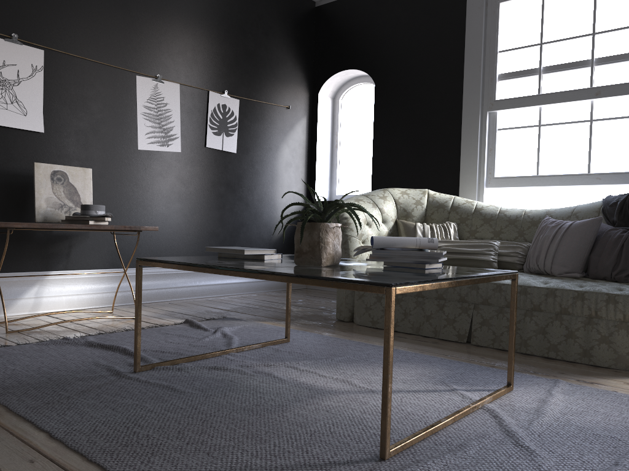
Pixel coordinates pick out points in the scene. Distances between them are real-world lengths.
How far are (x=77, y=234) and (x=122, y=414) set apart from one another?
9.41 ft

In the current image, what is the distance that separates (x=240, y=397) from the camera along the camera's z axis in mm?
2310

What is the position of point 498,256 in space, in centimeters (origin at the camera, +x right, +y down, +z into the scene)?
(144, 8, 427)

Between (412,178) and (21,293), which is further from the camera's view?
(412,178)

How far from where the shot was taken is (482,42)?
16.9 ft

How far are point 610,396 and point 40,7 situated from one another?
4.65 m

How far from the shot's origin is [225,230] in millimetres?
5745

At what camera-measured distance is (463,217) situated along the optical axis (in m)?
4.69

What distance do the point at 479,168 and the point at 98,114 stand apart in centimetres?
349

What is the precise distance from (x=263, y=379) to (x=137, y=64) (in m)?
3.50

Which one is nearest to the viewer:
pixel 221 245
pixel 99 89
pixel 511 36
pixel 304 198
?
pixel 304 198

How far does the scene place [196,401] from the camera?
224cm

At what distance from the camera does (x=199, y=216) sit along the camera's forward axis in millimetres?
5480

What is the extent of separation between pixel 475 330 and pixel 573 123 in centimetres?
233

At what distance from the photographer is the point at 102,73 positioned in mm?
4640

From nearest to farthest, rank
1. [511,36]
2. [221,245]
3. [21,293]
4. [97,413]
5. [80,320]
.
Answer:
1. [97,413]
2. [80,320]
3. [21,293]
4. [511,36]
5. [221,245]

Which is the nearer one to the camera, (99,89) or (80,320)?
(80,320)

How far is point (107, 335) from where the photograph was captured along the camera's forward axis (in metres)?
3.48

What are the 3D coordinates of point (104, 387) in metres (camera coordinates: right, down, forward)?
(-0.92, 0.62, 2.39)

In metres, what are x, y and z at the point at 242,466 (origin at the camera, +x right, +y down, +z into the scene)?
(-0.22, 0.66, 1.64)

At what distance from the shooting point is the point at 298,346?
3.35 metres

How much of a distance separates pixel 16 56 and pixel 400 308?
3445mm

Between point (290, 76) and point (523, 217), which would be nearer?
point (523, 217)
